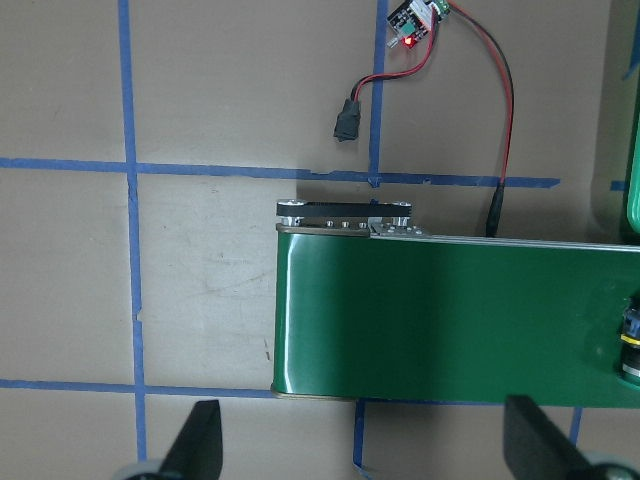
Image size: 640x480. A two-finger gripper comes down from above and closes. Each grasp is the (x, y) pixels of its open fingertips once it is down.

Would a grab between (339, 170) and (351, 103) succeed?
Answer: No

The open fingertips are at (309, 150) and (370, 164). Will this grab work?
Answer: No

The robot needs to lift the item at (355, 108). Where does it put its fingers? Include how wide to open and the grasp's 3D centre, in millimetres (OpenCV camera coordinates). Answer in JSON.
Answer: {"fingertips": [[326, 114], [371, 124]], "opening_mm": 44, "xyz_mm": [25, -118, 445]}

